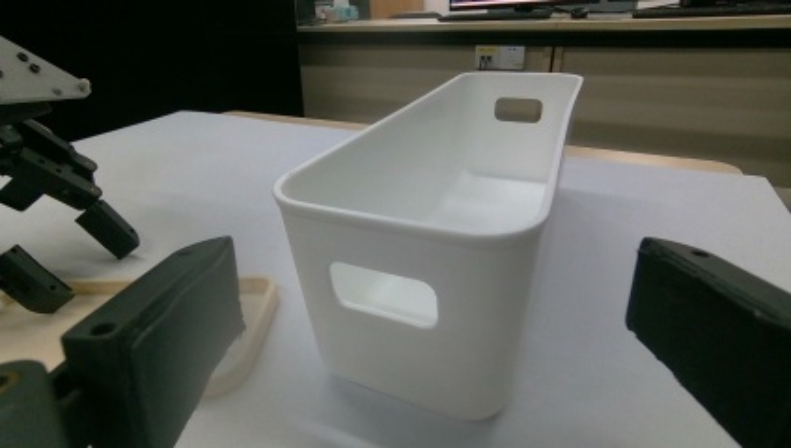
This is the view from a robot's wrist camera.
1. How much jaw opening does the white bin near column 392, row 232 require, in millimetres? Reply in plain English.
My estimate is 93 mm.
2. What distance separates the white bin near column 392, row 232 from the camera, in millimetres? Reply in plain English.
Looks like 126 mm.
